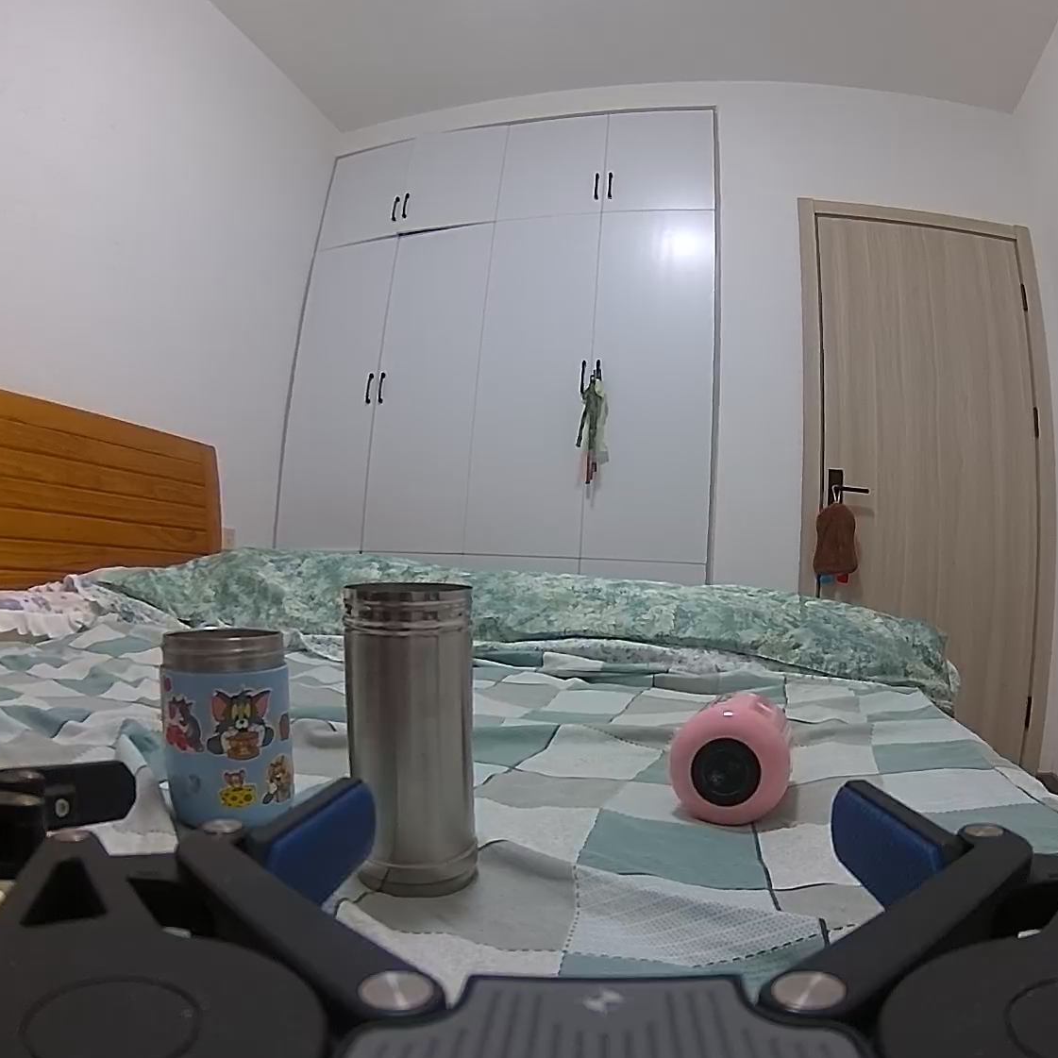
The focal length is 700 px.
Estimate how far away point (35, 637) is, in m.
1.02
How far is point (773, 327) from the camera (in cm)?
226.9
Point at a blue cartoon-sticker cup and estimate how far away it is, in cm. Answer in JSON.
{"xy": [228, 762], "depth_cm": 34.4}
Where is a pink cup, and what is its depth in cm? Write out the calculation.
Pixel: (727, 757)
Opposite edges: (669, 758), (789, 758)
Span in the image = 789 - 669 = 120 px
True span ≈ 7.9 cm
Depth = focal length · true span / span in the image = 700 · 7.9 / 120 = 46.1 cm
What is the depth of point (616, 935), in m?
0.27
